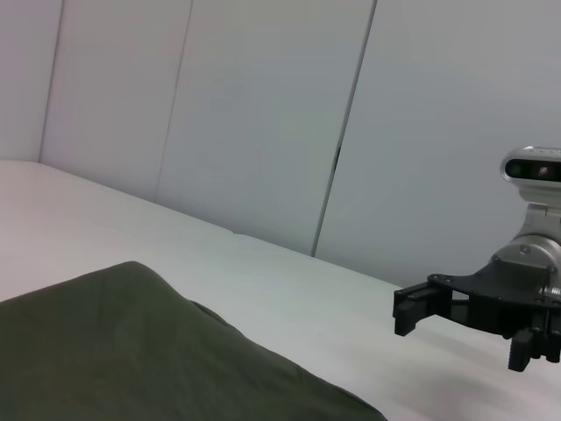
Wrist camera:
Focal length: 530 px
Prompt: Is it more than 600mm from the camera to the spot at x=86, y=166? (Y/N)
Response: Y

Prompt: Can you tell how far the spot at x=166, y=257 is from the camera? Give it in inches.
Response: 28.0in

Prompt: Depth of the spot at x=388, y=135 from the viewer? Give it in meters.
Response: 0.889m

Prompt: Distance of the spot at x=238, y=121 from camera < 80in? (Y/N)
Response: Y

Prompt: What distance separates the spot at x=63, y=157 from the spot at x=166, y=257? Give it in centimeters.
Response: 58.8cm

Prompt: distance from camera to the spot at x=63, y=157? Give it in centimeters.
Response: 117.3cm

